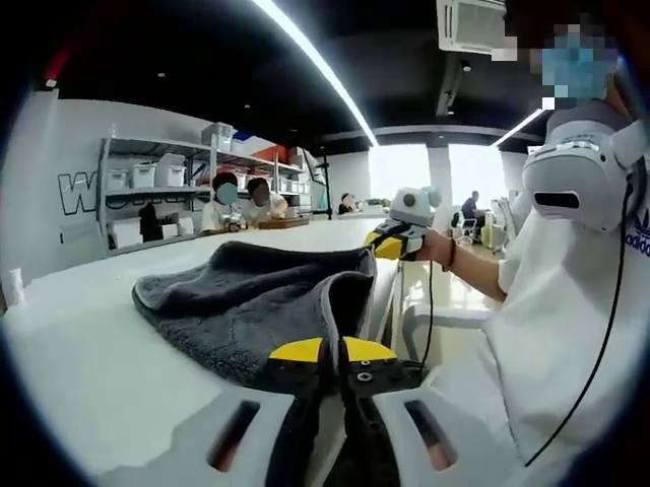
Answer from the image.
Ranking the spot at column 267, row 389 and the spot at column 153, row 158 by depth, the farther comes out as the spot at column 153, row 158.
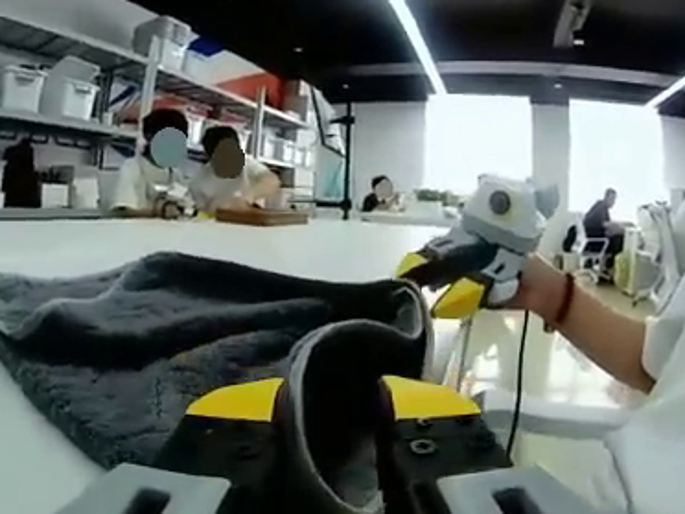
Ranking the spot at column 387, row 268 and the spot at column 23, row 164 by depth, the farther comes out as the spot at column 23, row 164.
